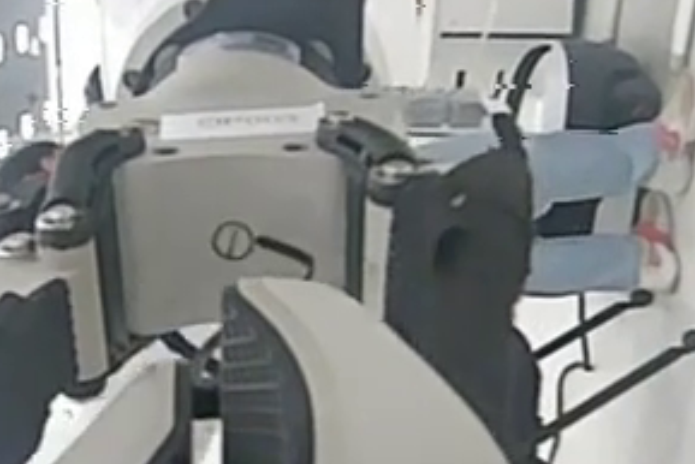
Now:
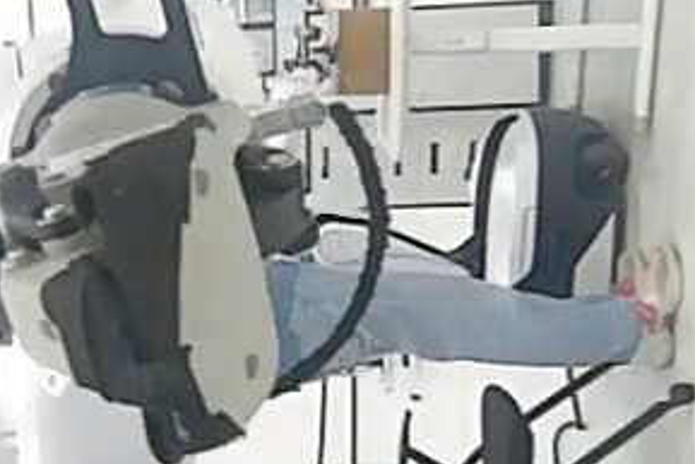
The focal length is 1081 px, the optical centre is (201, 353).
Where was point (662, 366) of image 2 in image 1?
[675, 311]
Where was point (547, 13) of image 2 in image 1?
out of view
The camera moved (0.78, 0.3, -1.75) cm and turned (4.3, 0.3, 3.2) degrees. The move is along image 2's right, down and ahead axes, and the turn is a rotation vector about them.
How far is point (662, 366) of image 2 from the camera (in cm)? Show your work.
Same point in image 1: (675, 311)
Lens distortion: small
Corrected for the turn = (675, 311) rotated by (-4.3, -0.3, -3.2) degrees = (667, 366)
Parallax in x = 667 - 662 = 5 px, too small to triangulate
Estimated depth: about 266.4 cm
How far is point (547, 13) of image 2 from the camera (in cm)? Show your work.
Same point in image 1: out of view, so can't triangulate
Estimated depth: about 342.1 cm
